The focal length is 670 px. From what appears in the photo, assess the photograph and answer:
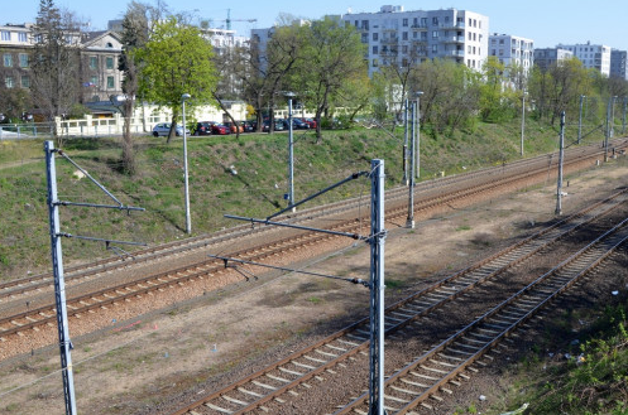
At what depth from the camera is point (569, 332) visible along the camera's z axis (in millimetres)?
18254

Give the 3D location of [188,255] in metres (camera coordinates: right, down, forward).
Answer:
(-4.94, 1.92, 27.17)

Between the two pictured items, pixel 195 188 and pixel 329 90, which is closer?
pixel 195 188

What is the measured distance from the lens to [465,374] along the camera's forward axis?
50.9ft

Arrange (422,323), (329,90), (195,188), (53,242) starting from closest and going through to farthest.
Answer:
(53,242)
(422,323)
(195,188)
(329,90)

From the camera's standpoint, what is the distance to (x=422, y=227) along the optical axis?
32.9 meters

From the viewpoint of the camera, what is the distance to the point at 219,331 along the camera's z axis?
738 inches

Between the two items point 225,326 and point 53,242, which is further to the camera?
point 225,326

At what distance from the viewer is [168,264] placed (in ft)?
84.0

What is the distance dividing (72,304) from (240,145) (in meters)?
24.6

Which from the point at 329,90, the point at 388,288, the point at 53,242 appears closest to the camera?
the point at 53,242

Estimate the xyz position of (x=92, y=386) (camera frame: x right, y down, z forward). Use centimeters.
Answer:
(-493, 403, 1544)

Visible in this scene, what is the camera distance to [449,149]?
60667 millimetres

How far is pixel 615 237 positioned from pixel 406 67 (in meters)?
36.3

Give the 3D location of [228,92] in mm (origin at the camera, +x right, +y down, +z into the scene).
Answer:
(-8994, -12160, 72347)

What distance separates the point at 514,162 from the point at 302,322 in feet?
156

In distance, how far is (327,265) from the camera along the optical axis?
25857mm

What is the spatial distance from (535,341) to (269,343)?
23.3 ft

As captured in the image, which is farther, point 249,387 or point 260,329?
point 260,329

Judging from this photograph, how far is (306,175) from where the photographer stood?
1758 inches

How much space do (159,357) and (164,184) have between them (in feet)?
68.1

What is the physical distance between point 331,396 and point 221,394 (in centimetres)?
232

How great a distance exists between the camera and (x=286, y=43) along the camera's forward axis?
53850 millimetres
